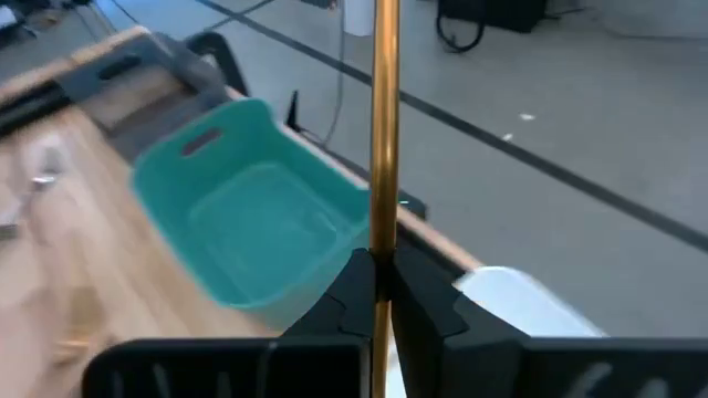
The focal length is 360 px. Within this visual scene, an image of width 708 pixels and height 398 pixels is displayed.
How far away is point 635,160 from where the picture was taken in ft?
4.643

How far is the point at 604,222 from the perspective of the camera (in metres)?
1.255

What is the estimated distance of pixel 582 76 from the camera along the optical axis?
177.7 centimetres

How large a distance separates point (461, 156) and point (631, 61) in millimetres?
1127

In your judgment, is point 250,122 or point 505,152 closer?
point 250,122

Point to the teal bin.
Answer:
(249, 227)

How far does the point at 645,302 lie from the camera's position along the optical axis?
3.514 feet

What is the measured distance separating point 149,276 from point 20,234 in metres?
0.182

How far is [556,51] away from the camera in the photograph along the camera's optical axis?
192.8cm

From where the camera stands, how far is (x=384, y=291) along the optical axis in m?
0.097

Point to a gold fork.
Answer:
(384, 123)

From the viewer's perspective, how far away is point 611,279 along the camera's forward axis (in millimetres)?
1128

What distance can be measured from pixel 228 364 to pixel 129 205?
430mm

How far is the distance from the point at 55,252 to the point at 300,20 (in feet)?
8.119

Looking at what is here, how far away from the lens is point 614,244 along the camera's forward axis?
120.0 centimetres

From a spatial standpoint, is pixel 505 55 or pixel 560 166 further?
pixel 505 55

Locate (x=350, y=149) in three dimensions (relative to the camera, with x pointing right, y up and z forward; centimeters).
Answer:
(-0.6, 22.5, 161.9)

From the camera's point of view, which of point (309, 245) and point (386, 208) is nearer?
point (386, 208)

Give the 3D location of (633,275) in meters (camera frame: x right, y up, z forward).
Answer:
(0.895, -0.241, 1.126)
